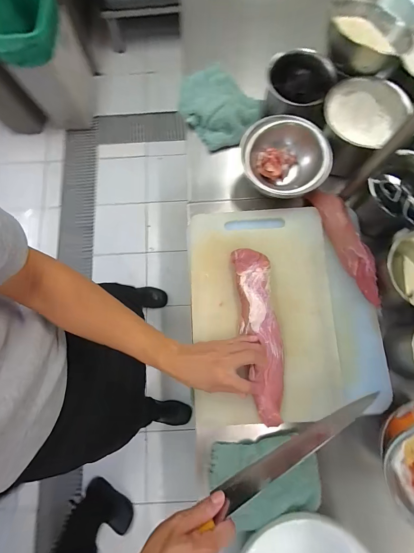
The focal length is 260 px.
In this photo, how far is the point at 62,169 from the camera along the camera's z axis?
1.582 metres

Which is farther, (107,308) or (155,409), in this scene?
(155,409)

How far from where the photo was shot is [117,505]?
46.23 inches

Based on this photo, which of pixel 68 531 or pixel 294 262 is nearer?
pixel 294 262

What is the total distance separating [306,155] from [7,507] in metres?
1.790

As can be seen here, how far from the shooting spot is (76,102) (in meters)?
1.555

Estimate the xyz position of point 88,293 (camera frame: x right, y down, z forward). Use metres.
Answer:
(-0.169, 0.024, 0.369)

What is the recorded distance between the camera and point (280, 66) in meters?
0.567

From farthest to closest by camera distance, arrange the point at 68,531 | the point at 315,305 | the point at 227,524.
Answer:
the point at 68,531
the point at 315,305
the point at 227,524

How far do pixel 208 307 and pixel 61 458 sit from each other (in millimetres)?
416

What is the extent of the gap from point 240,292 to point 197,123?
42.7cm

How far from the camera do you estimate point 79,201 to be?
5.117ft

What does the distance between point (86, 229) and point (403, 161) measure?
150.3cm

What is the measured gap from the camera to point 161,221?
1.519 m

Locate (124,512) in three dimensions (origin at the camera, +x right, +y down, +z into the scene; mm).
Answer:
(-374, 1074, 1156)

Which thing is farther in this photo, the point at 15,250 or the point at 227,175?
the point at 227,175

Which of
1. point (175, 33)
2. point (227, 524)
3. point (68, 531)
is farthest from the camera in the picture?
point (175, 33)

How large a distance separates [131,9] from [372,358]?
2211mm

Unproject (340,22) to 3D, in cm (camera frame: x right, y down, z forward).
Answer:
(26.8, -50.8, 52.6)

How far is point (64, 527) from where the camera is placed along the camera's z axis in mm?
1105

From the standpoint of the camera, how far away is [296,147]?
0.530 metres

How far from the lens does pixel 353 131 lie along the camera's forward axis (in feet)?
1.744

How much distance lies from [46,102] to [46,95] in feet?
0.140
